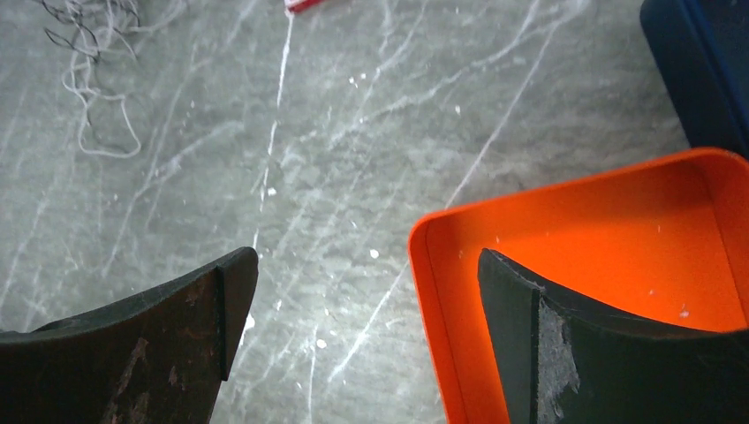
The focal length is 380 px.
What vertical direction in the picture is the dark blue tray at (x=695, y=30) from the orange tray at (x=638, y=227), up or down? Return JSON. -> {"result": "up"}
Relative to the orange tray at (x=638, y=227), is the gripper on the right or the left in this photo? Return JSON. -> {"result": "left"}
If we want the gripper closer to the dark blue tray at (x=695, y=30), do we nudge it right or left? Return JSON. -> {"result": "right"}
